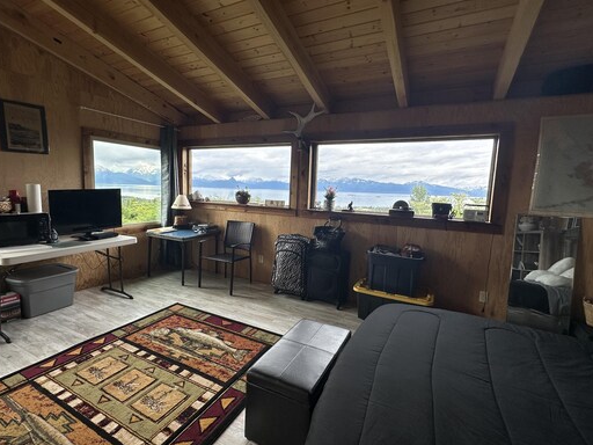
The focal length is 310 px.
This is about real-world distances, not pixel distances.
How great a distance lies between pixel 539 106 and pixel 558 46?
462 millimetres

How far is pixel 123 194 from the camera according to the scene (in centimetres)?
412

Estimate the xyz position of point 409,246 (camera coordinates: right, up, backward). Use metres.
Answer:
(1.17, -0.25, -3.34)

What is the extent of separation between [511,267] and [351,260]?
5.05ft

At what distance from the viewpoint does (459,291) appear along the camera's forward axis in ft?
10.8

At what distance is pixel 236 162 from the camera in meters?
4.51

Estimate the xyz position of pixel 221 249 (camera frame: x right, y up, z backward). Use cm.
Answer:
(-112, -40, -455)

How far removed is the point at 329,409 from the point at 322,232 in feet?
8.35

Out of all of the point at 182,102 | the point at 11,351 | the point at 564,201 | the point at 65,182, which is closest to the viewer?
the point at 11,351

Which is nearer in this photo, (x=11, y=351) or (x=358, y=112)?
(x=11, y=351)

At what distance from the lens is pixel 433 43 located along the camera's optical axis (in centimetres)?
272

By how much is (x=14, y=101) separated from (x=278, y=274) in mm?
3256

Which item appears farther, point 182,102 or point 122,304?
point 182,102

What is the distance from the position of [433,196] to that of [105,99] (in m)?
4.01

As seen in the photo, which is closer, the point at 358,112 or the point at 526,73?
the point at 526,73

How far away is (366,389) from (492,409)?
1.42 ft

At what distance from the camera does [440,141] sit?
3.37 metres

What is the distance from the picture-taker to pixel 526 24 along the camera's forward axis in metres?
2.18

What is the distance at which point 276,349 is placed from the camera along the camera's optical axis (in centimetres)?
175

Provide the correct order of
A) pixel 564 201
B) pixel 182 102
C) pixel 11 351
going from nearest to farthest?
pixel 11 351, pixel 564 201, pixel 182 102

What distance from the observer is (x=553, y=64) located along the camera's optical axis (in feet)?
9.17

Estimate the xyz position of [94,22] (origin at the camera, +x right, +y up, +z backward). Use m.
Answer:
(-1.81, 1.78, -2.69)

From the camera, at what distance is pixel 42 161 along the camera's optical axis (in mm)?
3199
